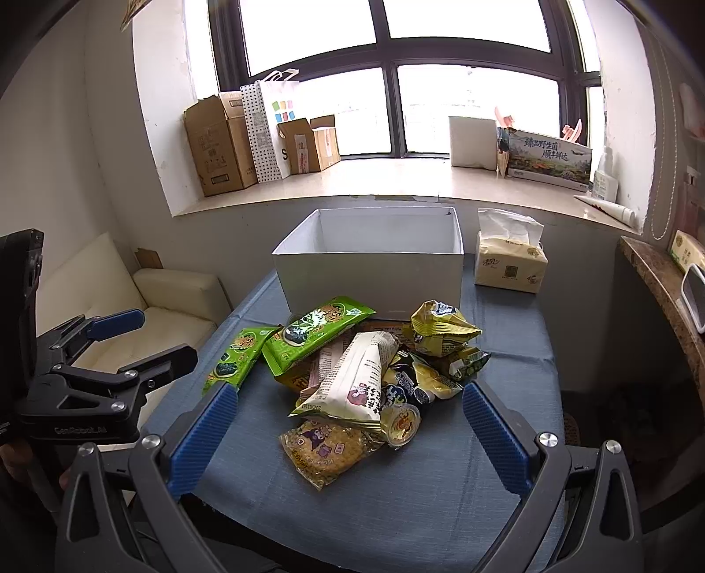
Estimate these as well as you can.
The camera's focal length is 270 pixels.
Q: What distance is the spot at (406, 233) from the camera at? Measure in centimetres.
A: 53.7
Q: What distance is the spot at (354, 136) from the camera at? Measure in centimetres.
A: 100.2
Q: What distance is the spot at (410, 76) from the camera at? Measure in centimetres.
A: 75.3
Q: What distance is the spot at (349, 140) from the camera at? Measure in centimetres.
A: 101.7
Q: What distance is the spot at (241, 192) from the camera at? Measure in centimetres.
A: 84.9
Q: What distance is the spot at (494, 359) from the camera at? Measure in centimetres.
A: 34.0
